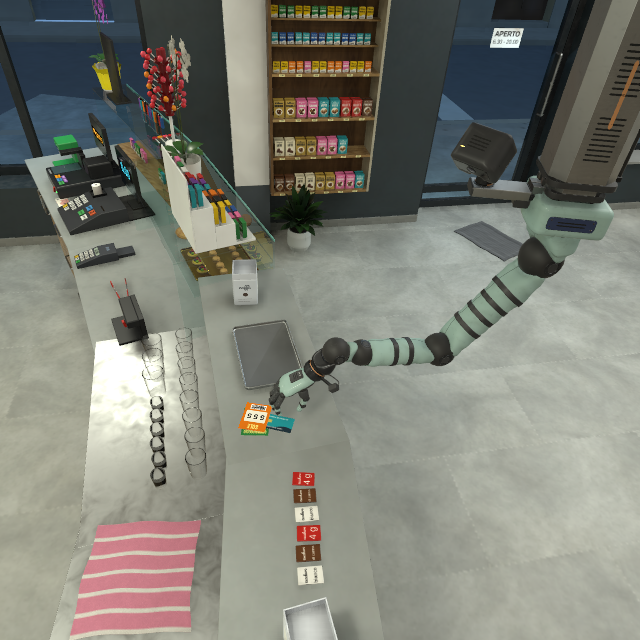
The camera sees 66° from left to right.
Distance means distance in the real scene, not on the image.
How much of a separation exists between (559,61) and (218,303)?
12.813 feet

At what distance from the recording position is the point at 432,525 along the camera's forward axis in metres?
2.427

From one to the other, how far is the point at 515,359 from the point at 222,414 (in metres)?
2.457

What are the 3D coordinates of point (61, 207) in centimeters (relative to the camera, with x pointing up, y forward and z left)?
(64.5, 283.0, 148.3)

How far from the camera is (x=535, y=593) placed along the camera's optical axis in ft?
7.248

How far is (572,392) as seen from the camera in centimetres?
313.6

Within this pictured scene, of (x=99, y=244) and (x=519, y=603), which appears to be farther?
(x=99, y=244)

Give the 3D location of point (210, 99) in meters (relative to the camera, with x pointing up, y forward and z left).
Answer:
(1.630, 3.647, 0.809)

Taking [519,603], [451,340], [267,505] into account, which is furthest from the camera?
[519,603]

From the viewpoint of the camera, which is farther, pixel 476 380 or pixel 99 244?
pixel 476 380

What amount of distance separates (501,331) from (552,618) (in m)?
1.887

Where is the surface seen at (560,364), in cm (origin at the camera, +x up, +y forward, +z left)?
(-30.0, 332.4, -162.0)

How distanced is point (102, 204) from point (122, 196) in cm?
25.5

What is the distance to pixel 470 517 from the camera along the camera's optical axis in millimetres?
2468

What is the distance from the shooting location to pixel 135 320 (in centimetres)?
201.7

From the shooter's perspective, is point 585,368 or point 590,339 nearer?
point 585,368

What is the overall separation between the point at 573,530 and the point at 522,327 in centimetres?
153.5

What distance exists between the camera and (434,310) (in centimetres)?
369.8

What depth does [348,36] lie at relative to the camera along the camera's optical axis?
139.24 inches

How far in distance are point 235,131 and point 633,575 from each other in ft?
11.890

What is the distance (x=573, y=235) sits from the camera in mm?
1166

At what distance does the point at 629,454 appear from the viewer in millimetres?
2798

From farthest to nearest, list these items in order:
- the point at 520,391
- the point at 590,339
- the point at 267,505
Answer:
1. the point at 590,339
2. the point at 520,391
3. the point at 267,505
